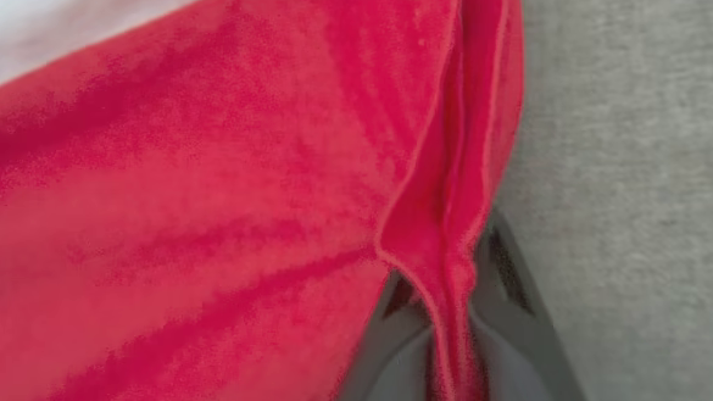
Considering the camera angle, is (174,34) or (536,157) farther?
(174,34)

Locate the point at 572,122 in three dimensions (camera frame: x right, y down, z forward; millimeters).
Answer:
(35, -13, 94)

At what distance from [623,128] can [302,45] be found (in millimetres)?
60

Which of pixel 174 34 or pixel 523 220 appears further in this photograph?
pixel 174 34

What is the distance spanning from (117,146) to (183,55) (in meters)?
0.02

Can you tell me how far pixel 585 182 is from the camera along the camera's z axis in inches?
3.60

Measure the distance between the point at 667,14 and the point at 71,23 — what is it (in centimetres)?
11.5

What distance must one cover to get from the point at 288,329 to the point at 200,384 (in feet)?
0.06

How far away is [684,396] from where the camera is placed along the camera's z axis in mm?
79

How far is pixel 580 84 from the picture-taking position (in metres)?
0.10

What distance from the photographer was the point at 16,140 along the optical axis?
0.435ft

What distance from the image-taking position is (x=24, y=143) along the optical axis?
5.22 inches

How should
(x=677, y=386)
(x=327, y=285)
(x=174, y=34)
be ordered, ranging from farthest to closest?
(x=174, y=34), (x=327, y=285), (x=677, y=386)

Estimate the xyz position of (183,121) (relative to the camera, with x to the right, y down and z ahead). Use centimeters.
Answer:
(-3.3, -1.5, 12.2)

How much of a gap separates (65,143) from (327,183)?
0.194ft

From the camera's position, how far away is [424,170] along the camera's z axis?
96 millimetres

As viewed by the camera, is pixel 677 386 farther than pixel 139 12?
No

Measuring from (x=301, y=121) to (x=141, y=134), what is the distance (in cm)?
3.4

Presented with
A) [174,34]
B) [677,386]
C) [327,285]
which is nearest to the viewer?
[677,386]

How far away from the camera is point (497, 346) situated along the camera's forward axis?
0.237 feet

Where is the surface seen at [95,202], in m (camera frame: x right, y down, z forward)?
(-0.050, 0.000, 0.124)

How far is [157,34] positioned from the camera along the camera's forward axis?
12.5 centimetres

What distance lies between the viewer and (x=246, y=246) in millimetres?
110
